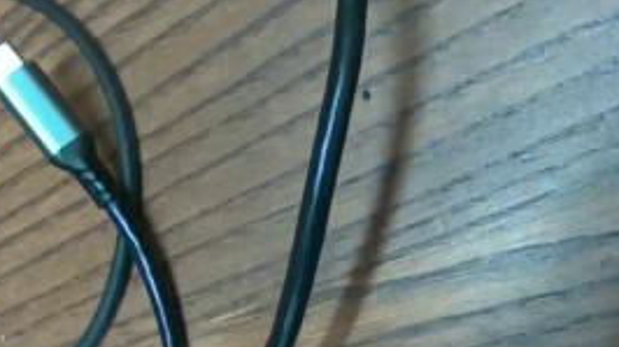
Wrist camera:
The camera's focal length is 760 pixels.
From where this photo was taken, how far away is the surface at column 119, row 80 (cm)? 18.2 centimeters
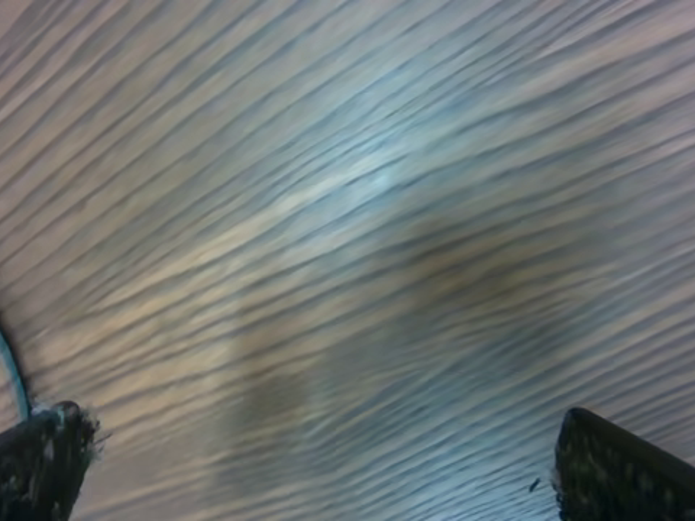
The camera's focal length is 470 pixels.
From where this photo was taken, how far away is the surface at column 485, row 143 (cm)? 14.7 centimeters
